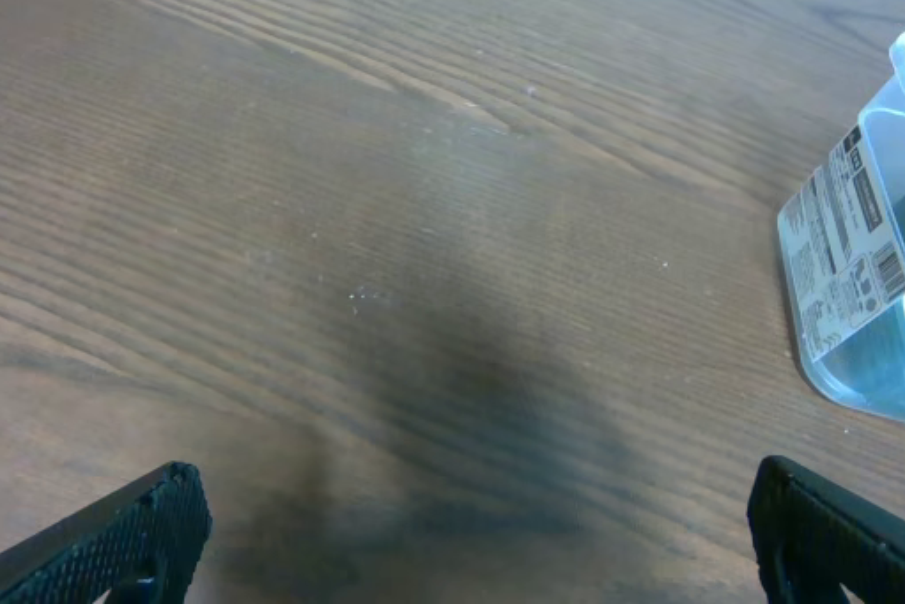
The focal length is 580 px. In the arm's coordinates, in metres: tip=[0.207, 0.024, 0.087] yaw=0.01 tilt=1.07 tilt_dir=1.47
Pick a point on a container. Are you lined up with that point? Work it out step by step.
Container: at (904, 222)
Spot straight below the gripper: (394, 576)
Offset right in the picture ≈ 0.164 m
Offset up in the picture ≈ 0.106 m
Picture right, in the arm's axes = (cos(yaw), sin(yaw)) = (cos(0.01), sin(0.01)) = (1.000, 0.010)
Picture up, in the arm's axes = (-sin(yaw), cos(yaw)) = (-0.010, 1.000)
Move = offset right × picture right + offset up × picture up = 0.164 × (1.000, 0.010) + 0.106 × (-0.010, 1.000) = (0.163, 0.108) m
Goal = tip + move = (0.207, 0.024) + (0.163, 0.108) = (0.370, 0.132) m
Length of the move = √(0.163² + 0.108²) = 0.196 m
Lined up (within 0.02 m)? 0.196 ≥ 0.02, so no
